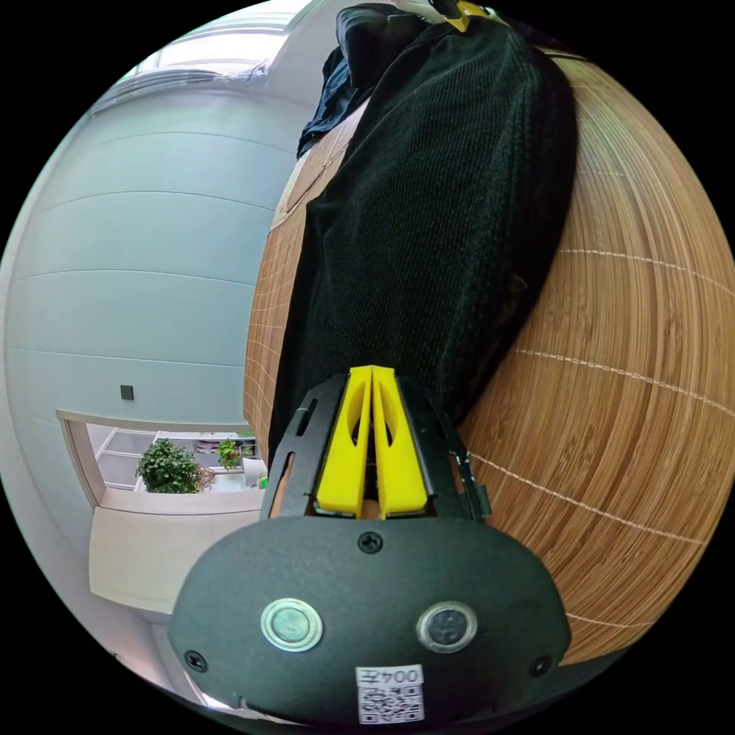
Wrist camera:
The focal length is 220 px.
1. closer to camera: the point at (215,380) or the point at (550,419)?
point at (550,419)
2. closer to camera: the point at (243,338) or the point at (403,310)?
point at (403,310)
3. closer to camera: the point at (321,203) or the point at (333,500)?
point at (333,500)
